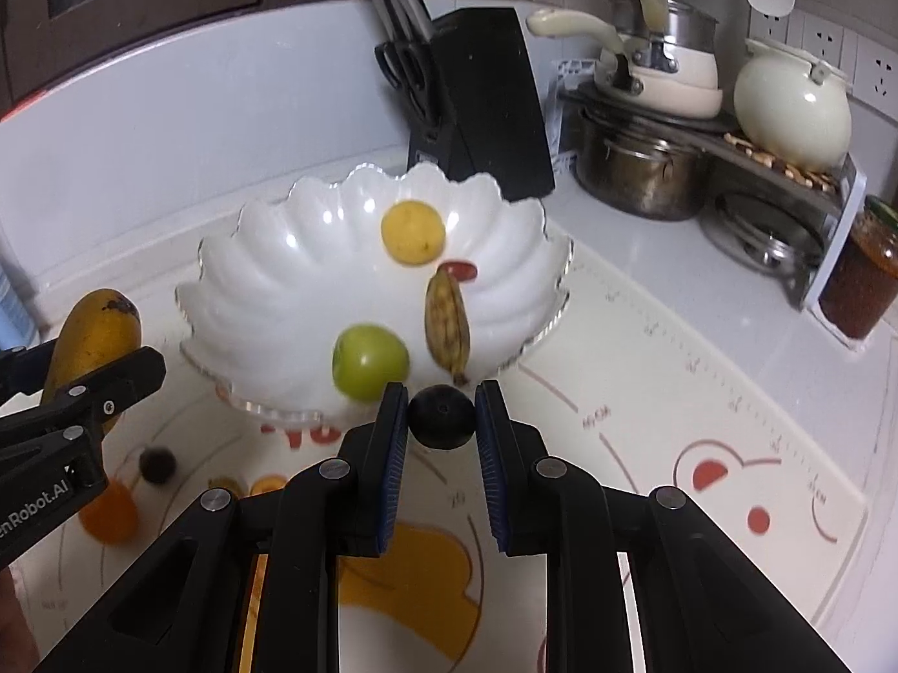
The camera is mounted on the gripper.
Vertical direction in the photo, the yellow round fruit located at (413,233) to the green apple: down.
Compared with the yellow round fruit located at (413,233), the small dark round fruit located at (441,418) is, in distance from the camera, closer.
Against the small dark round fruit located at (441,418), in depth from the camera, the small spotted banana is farther.
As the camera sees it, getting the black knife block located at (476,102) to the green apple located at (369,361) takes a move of 0.074 m to the left, 0.219 m down and 0.129 m back.
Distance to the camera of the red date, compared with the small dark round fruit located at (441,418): farther.
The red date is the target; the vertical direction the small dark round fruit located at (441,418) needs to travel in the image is up.
